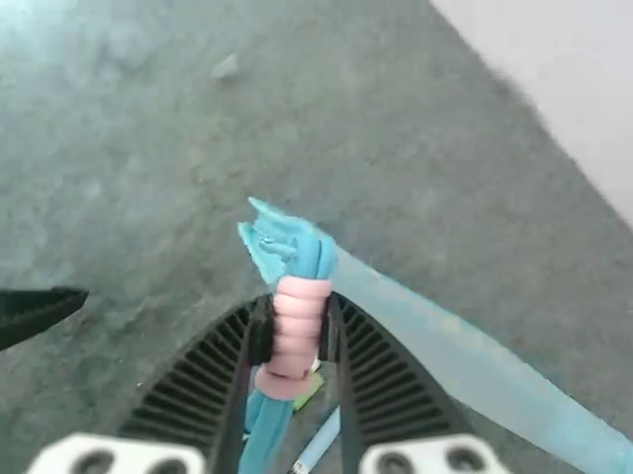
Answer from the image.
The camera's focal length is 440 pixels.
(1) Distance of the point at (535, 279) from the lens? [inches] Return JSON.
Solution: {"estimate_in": 13.8}
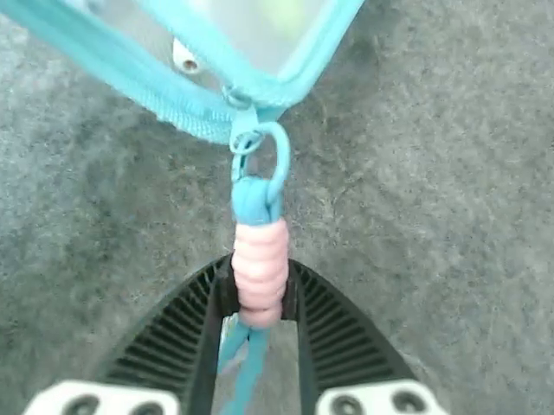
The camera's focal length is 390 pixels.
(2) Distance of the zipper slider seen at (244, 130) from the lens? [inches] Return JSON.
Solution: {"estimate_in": 4.8}
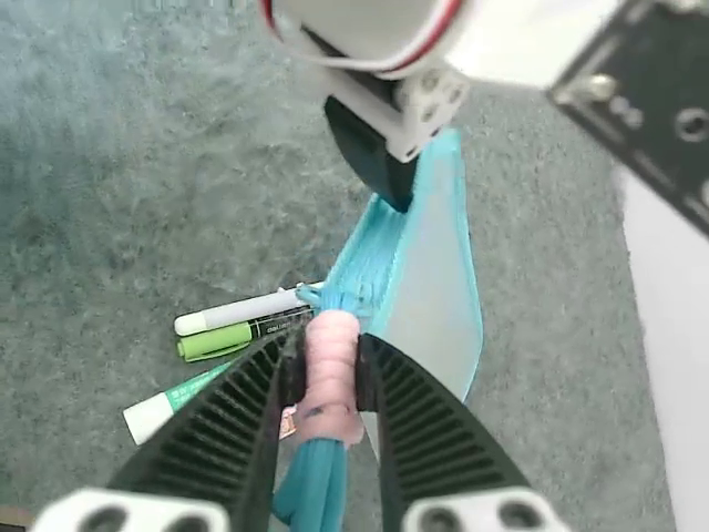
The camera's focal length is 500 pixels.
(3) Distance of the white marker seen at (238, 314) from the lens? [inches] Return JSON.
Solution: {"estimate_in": 11.4}
